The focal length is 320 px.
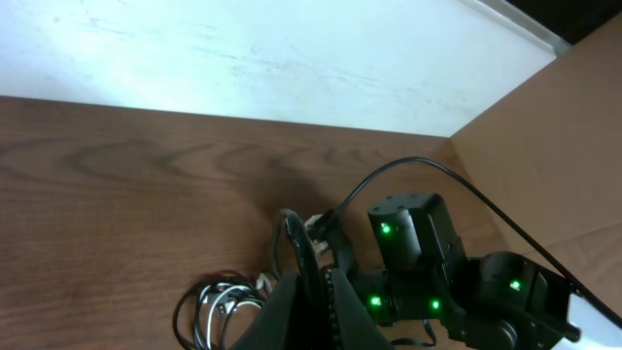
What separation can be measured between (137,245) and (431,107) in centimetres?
74.4

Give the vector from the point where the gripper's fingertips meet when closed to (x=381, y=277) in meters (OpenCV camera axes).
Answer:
(0.071, 0.072, 0.231)

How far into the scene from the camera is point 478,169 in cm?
97.5

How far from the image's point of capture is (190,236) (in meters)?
0.46

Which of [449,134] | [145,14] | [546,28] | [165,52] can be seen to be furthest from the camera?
[449,134]

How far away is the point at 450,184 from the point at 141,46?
82.6 cm

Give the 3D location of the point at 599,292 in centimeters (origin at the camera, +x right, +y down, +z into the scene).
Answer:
(68.7, 28.1, 75.2)

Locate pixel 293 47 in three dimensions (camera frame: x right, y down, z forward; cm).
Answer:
(-3.1, -20.6, 50.6)

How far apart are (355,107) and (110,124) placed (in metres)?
0.48

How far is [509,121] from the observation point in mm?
897

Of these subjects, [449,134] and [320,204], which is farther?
[449,134]

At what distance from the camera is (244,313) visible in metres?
0.44

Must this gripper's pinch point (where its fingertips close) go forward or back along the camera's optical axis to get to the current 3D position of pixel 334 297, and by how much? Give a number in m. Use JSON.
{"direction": "back", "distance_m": 0.020}

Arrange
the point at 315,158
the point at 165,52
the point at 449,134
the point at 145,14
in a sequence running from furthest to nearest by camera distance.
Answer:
the point at 449,134 → the point at 315,158 → the point at 165,52 → the point at 145,14

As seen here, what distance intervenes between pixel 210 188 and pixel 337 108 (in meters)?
0.34

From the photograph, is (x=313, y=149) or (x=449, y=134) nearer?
(x=313, y=149)

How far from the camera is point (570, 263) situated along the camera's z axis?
2.612ft

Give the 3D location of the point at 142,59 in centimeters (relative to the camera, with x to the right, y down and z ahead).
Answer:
(-24.0, -16.3, 44.0)

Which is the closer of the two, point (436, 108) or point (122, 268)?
point (122, 268)

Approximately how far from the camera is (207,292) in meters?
0.43

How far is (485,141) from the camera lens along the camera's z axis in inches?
37.63

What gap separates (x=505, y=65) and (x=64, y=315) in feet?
3.13

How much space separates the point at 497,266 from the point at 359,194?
0.42m

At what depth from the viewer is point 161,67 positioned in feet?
1.51

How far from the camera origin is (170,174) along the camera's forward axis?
1.604 ft

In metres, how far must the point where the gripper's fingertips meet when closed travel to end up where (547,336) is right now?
0.23

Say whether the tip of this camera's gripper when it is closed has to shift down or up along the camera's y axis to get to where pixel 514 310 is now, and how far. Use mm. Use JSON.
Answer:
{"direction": "down", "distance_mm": 68}
